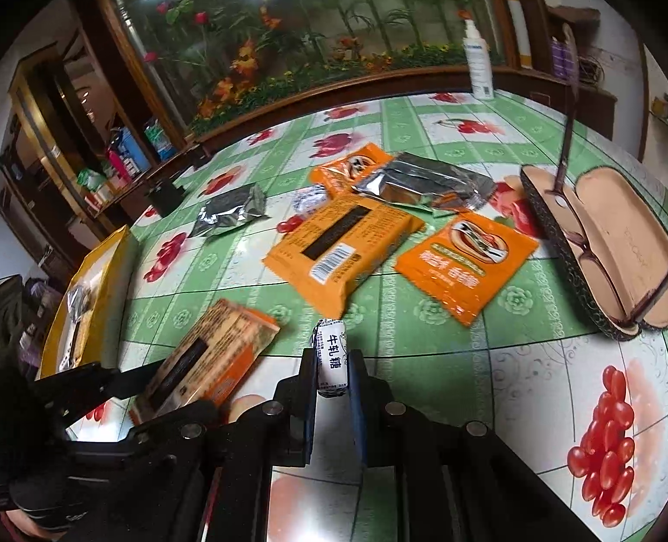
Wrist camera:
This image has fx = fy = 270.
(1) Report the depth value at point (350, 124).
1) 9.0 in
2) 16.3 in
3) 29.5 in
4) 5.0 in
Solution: 2) 16.3 in
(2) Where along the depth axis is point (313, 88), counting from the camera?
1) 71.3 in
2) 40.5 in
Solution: 2) 40.5 in
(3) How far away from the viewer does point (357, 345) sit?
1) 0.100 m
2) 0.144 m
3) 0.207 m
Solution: 2) 0.144 m
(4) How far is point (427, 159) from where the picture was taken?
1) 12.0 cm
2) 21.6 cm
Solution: 2) 21.6 cm
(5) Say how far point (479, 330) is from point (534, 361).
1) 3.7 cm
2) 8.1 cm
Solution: 1) 3.7 cm
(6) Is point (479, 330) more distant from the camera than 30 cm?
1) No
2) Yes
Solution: 1) No
